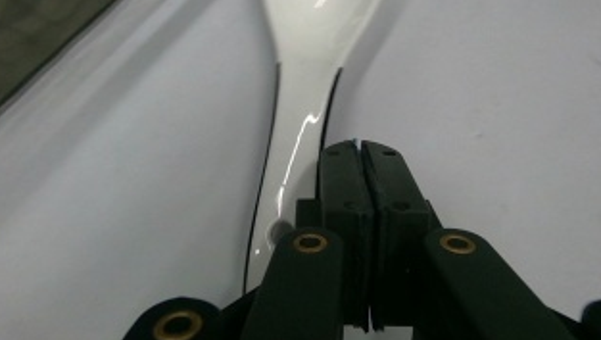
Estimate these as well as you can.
### Distance from the glossy white ceramic soup spoon located at (321, 6) to the spot at (4, 116) in m? Number only.
0.106

### Which one's nearer, the spot at (4, 116) or the spot at (409, 314)?
spot at (409, 314)

### which of the spot at (181, 135) and the spot at (323, 315) does the camera see from farther away
spot at (181, 135)

